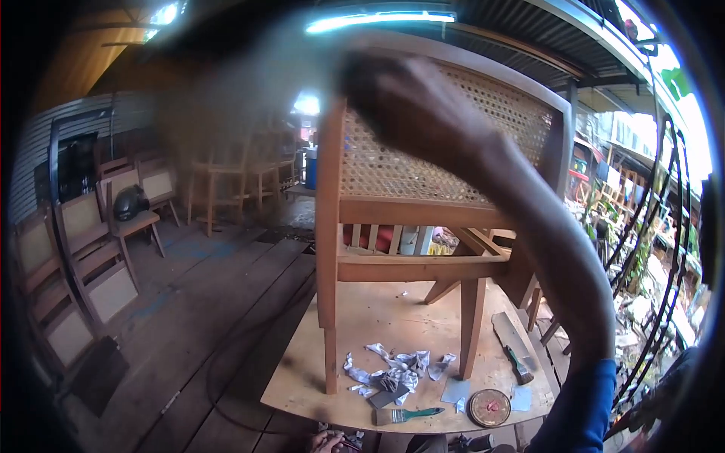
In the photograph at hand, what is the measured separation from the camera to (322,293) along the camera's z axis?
1.141ft

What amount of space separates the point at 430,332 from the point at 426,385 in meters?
0.26

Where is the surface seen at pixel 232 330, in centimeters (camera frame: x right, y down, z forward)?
(-72.7, 55.1, 105.4)

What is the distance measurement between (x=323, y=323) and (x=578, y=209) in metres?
5.02

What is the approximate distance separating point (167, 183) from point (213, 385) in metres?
2.37

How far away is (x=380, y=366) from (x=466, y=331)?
31.0 cm

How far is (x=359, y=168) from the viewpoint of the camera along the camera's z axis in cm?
35.8

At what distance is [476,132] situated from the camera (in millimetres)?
145

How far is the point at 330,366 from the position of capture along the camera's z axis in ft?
1.86

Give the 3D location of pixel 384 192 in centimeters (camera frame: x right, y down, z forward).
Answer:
(3.4, -6.5, 38.3)

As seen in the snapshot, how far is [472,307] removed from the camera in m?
0.65

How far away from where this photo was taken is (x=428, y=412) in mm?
511

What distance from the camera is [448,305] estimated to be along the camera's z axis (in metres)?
1.02

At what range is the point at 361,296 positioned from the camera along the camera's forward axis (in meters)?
1.05

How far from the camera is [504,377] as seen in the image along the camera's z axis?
0.60 metres

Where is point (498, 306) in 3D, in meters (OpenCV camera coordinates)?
(0.688, 0.382, 0.996)

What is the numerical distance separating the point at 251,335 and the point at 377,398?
824mm
